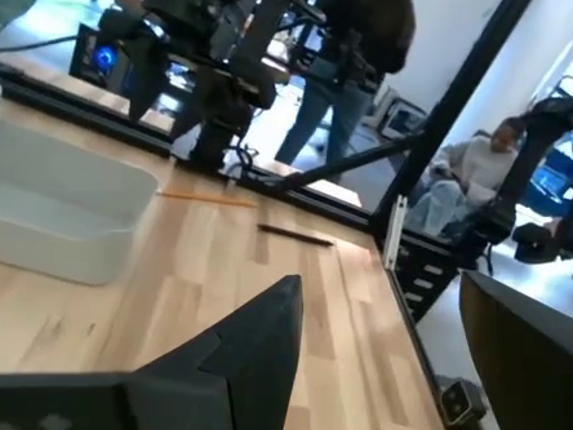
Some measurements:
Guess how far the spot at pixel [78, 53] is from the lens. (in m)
2.334

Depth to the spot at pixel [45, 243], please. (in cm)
43.0

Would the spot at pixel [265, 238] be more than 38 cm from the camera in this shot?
Yes

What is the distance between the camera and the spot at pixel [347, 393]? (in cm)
47.9

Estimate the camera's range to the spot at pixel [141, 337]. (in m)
0.436

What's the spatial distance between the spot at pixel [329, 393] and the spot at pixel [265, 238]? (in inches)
11.2

